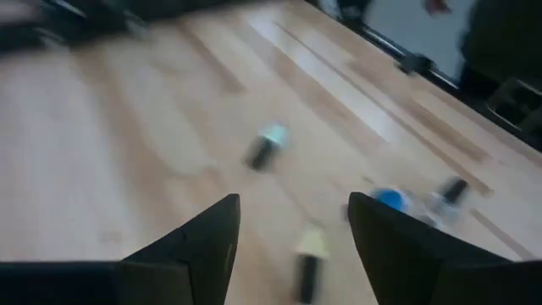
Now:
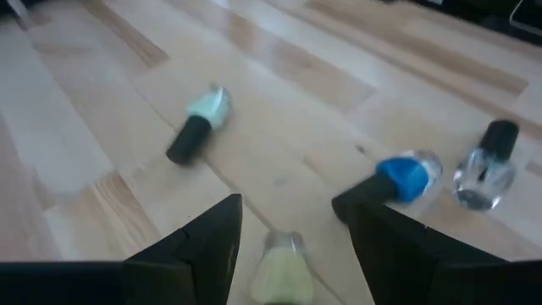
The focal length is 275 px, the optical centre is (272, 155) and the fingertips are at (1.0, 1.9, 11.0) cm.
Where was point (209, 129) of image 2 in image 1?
[273, 149]
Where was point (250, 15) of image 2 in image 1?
[306, 67]
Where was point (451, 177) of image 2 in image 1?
[418, 207]
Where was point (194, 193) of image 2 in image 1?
[261, 190]
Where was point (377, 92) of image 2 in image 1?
[385, 143]
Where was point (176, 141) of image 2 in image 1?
[253, 154]
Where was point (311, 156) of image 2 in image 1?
[337, 178]
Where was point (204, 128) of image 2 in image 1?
[268, 148]
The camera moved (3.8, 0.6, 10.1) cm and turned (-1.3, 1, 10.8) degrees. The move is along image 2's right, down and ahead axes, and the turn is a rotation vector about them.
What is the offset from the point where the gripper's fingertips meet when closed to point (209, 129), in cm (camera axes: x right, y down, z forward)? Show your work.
Same point in image 1: (273, 149)
Lens distortion: small
Corrected for the turn = (273, 149) rotated by (1.3, -1, -10.8) degrees = (266, 143)
Shift in x = 266 − 209 = 57 px
Pixels from centre = 266 − 272 = -6 px
Depth = (focal length × move right − pixels from centre × move ahead) / shift = (275 × 3.8 − (-6) × 10.1) / 57 = (1045 − (-60.6)) / 57 = 1105.6 / 57 = 19.4 cm
Right of the camera = (x − centre x) × depth / focal length = (209 − 272) × 19.4 / 275 = -4.4 cm
Down from the camera = (y − centre y) × depth / focal length = (129 − 155) × 19.4 / 275 = -1.8 cm
Offset = (right, down, depth) − fingertips = (-4.4, -1.8, 19.4) − (1.0, 1.9, 11.0) = (-5.4, -3.7, 8.4) cm
Between the fingers? no
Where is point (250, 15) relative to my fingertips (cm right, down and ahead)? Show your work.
Same point in image 1: (306, 67)
Lens distortion: small
Corrected for the turn = (306, 67) rotated by (1.3, -1, -10.8) degrees = (284, 56)
Shift in y = 56 − 15 = 41 px
Pixels from centre = 56 − 155 = -99 px
Depth = (focal length × move down − pixels from centre × move ahead) / shift = (275 × 0.6 − (-99) × 10.1) / 41 = (165 − (-999.9)) / 41 = 1164.9 / 41 = 28.4 cm
Right of the camera = (x − centre x) × depth / focal length = (250 − 272) × 28.4 / 275 = -2.3 cm
Down from the camera = (y − centre y) × depth / focal length = (15 − 155) × 28.4 / 275 = -14.5 cm
Offset = (right, down, depth) − fingertips = (-2.3, -14.5, 28.4) − (1.0, 1.9, 11.0) = (-3.3, -16.4, 17.4) cm
Between the fingers? no
